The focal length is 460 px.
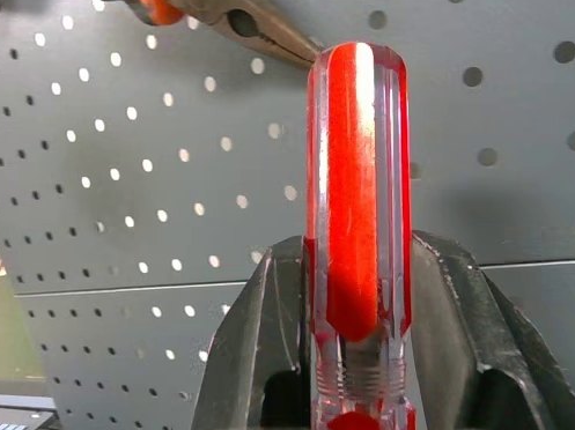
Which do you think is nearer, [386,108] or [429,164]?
[386,108]

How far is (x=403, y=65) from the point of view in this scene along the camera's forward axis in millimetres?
98

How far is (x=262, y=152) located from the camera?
0.190 meters

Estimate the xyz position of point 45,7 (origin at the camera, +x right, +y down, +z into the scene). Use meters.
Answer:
(-0.113, -0.098, 0.219)

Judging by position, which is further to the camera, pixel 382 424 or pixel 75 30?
pixel 75 30

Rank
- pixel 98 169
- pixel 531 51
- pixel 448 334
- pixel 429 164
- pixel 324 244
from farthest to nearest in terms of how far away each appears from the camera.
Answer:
pixel 98 169
pixel 429 164
pixel 531 51
pixel 324 244
pixel 448 334

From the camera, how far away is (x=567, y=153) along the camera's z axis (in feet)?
0.446

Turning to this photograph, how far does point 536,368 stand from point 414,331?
3.4 cm

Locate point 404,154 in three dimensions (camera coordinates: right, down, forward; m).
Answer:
(0.025, -0.013, 0.095)

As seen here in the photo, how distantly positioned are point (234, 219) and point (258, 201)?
0.017 m

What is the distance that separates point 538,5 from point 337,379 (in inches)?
4.71

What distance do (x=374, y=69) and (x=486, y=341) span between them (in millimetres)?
58

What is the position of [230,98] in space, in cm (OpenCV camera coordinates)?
(-2.3, -4.8, 18.8)

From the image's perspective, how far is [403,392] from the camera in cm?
9.1

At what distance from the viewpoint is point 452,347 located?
6.8cm

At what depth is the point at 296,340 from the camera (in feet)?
0.221

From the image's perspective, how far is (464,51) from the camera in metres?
0.141

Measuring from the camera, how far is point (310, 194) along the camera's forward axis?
0.097m

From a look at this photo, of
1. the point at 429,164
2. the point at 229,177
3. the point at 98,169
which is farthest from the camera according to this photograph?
the point at 98,169

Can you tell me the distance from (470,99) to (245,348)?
0.116 m

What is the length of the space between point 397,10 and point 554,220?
87 mm

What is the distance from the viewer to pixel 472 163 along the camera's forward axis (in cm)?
15.0
